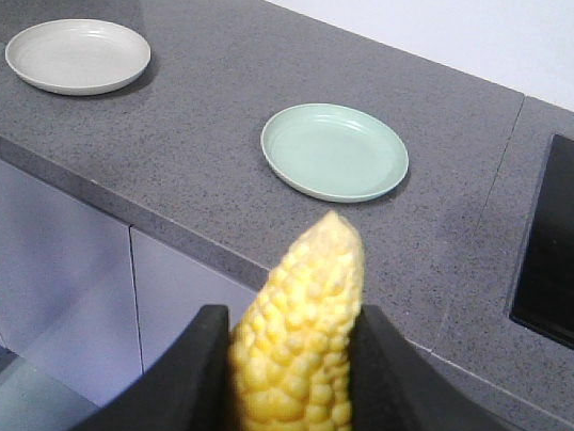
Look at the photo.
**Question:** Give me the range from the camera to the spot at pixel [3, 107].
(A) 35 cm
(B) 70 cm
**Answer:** B

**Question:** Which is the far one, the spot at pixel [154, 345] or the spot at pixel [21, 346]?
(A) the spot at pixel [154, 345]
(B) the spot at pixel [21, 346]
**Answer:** B

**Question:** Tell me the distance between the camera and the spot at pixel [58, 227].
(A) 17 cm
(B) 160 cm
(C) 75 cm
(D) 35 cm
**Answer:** C

